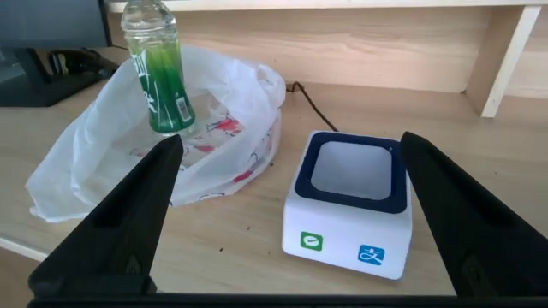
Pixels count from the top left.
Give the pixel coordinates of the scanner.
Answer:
(354, 204)
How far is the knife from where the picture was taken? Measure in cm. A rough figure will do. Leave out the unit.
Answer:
not in view
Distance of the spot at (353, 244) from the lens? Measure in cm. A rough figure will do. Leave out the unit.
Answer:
22
